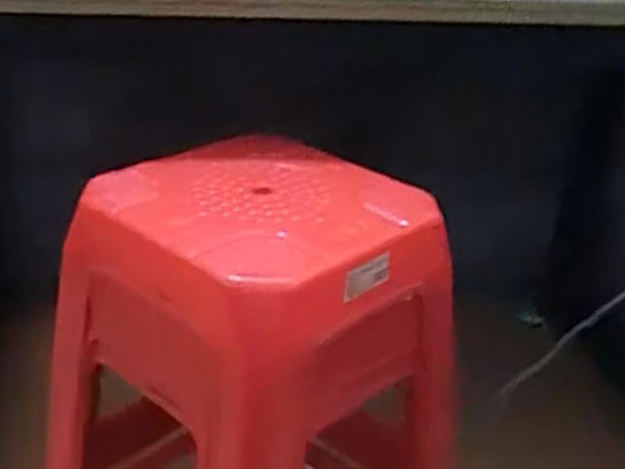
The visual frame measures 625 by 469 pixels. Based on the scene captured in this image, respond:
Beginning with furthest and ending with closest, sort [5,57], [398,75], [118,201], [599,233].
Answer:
[599,233] > [398,75] > [5,57] > [118,201]

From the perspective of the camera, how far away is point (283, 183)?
82.7 centimetres

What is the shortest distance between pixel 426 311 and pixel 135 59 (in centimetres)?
41.4

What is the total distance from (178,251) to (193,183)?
124mm

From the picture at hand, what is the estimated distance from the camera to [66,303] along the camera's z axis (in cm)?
83.0

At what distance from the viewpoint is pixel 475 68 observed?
1033mm

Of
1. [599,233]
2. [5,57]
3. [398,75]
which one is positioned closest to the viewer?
[5,57]

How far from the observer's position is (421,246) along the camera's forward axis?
791mm

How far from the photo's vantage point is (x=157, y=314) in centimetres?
76.0

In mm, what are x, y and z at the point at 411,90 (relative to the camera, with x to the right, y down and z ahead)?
(120, -176, 1041)

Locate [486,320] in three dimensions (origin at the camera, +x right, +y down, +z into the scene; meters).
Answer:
(0.292, 0.145, 1.474)

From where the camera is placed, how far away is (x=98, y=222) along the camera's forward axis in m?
0.77

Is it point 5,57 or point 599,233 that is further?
point 599,233

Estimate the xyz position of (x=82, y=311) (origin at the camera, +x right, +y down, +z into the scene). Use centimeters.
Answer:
(-22.7, 7.6, 82.8)

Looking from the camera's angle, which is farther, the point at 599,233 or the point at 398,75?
the point at 599,233

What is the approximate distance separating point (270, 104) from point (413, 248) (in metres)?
0.32

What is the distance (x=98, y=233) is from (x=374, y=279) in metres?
0.26

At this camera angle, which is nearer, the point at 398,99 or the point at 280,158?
the point at 280,158

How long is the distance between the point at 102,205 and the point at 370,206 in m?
0.25

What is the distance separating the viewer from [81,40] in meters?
0.90

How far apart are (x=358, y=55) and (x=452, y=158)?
31.0cm

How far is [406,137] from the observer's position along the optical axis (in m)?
1.14

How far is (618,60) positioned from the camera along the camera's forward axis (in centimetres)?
104.3
